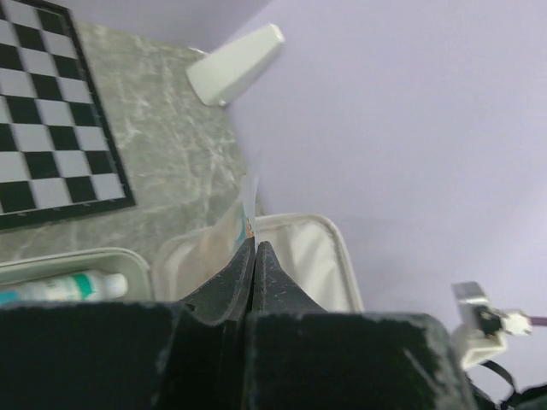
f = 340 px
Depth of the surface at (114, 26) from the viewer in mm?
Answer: about 576 millimeters
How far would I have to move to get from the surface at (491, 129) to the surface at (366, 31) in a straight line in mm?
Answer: about 269 millimeters
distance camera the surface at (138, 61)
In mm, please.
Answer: about 597 millimeters
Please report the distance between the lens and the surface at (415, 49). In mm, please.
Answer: about 554 millimeters
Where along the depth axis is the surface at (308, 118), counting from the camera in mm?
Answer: about 682 millimeters
